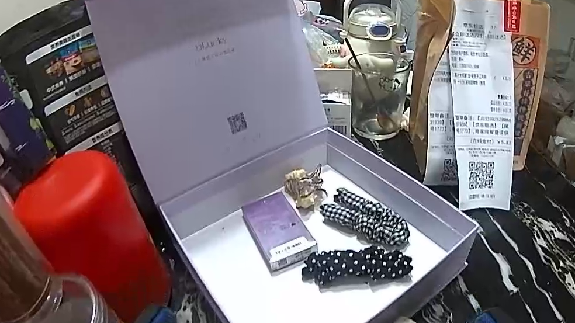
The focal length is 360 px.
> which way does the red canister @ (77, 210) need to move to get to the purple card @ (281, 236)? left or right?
right
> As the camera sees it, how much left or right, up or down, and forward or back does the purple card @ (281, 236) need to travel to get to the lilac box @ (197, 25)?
left by 9 centimetres; up by 21 centimetres; back by 4 centimetres
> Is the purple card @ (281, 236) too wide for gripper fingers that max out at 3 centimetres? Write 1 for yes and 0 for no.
1
